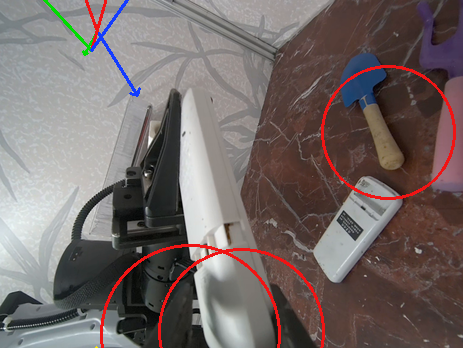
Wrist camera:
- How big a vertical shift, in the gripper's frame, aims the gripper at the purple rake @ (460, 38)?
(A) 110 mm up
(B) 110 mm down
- (A)
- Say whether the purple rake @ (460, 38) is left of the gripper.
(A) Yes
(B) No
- (B)
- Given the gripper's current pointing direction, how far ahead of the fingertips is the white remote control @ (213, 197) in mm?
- 17 mm
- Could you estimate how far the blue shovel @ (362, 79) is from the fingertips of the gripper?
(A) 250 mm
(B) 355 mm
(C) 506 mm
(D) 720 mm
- (B)
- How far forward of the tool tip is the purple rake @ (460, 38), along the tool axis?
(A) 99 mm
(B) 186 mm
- (B)
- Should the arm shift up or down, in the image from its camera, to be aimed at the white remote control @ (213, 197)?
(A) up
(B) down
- (A)
